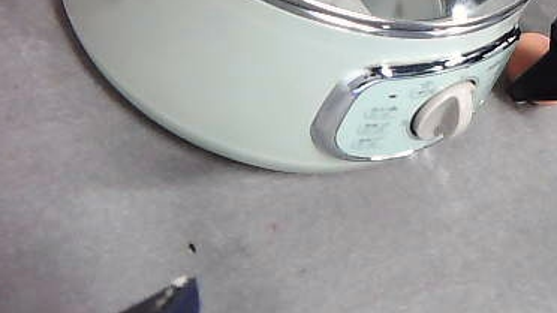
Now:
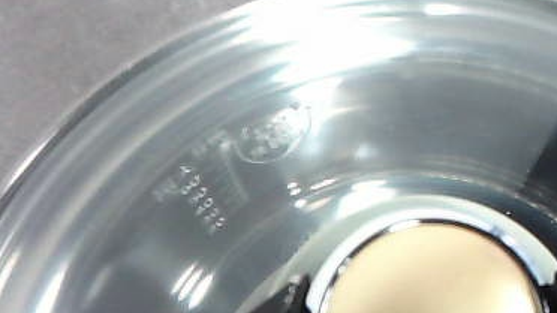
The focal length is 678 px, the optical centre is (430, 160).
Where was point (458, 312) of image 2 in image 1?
out of view
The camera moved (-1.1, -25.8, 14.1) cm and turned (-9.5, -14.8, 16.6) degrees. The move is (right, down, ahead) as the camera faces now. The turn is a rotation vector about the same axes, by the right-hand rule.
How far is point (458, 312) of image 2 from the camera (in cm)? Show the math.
Same point in image 1: out of view, so can't triangulate
Depth by eye ~ 10.9 cm
